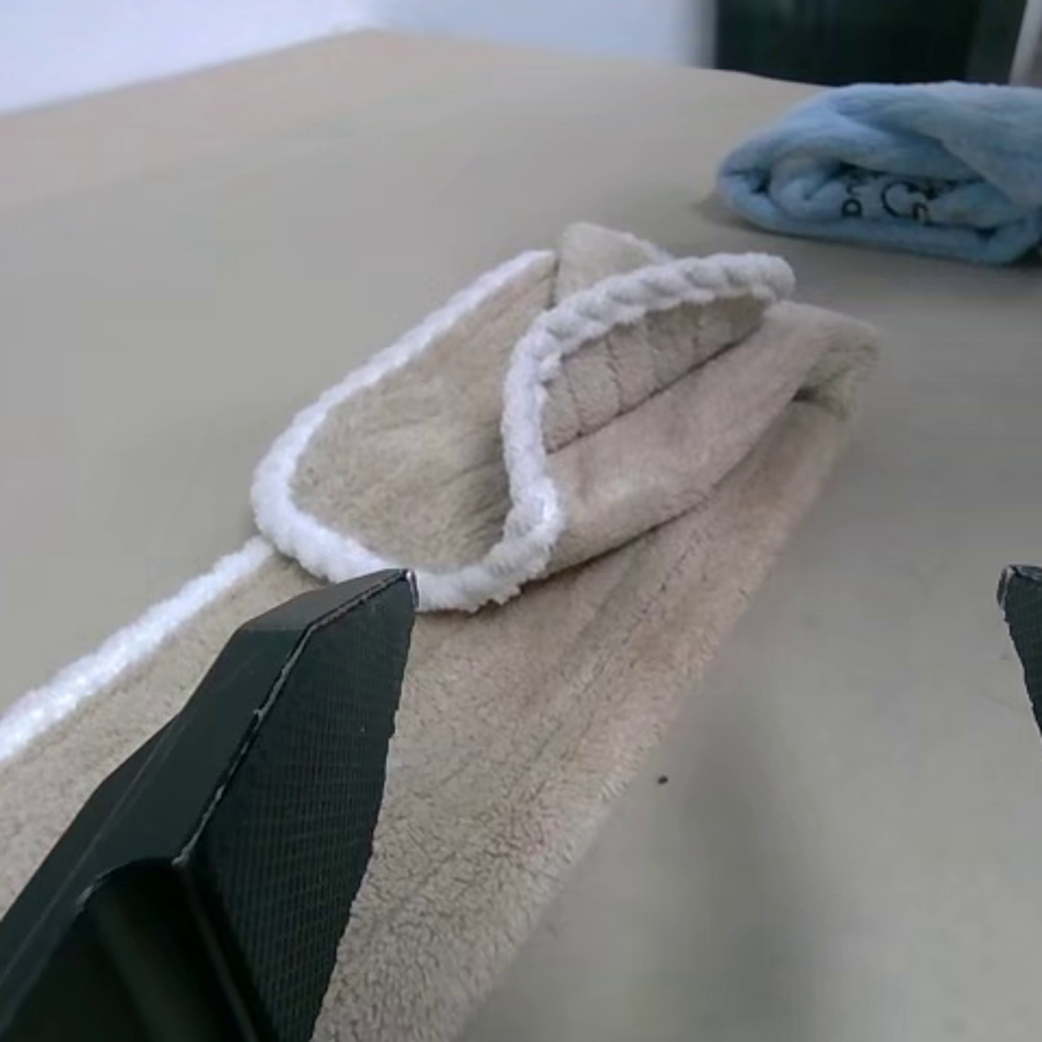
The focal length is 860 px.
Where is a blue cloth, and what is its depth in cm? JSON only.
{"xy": [925, 176], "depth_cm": 34.6}
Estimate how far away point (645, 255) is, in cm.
27.6
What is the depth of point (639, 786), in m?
0.15
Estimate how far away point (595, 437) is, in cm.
20.8
